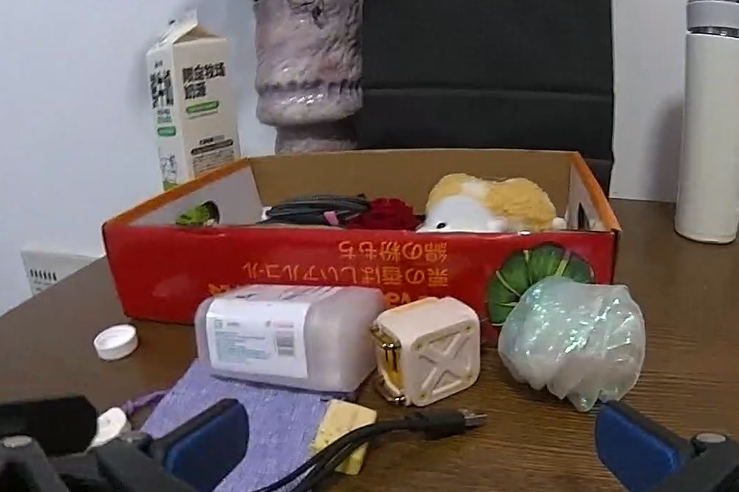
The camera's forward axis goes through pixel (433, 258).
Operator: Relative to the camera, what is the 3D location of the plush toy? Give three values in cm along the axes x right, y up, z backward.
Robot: (5.0, 5.3, -39.9)
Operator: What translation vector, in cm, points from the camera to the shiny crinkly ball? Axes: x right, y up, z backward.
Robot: (6.4, -2.5, -22.3)
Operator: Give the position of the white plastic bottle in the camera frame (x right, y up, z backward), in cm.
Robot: (-6.3, -2.7, -23.8)
